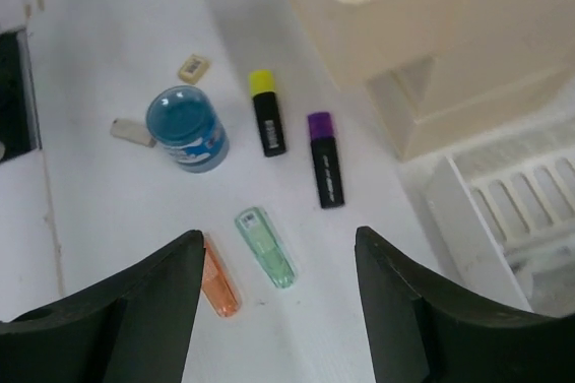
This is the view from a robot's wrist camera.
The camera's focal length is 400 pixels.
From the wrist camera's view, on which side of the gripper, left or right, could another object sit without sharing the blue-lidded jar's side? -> right
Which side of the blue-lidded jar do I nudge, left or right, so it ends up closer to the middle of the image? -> left
